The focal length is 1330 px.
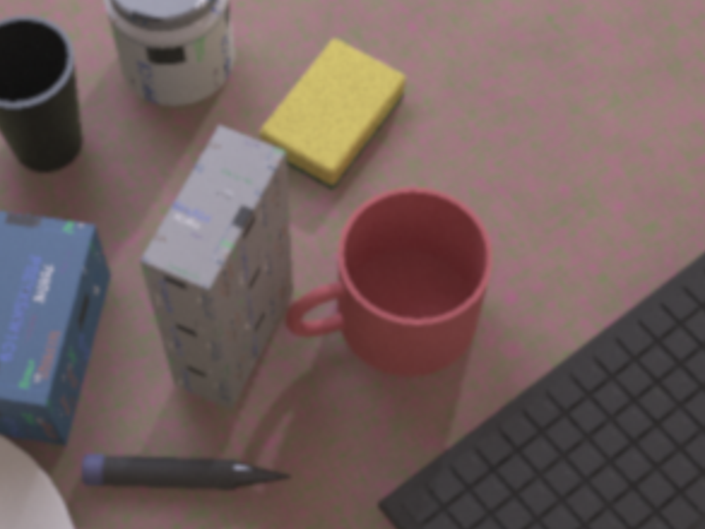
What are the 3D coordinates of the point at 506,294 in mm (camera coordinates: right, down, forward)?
(98, 19, 862)

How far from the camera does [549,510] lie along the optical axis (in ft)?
2.58

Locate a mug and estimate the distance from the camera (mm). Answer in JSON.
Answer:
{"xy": [407, 277], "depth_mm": 862}

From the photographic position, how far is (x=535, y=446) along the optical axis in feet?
2.62

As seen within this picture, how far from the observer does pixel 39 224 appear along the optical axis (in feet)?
2.62

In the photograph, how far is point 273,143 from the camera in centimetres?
88.7

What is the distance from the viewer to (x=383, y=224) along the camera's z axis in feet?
2.73

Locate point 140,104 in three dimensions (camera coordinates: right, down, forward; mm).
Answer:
(-148, -112, 922)

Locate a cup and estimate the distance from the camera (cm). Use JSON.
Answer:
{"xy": [27, 73], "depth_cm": 87.6}

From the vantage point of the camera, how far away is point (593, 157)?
909mm

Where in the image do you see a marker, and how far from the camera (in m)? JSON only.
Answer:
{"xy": [174, 472], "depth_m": 0.786}

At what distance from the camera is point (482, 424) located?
808 mm

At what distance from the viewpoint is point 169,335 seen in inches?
29.60

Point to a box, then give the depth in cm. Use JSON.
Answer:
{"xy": [30, 328], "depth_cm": 76.8}
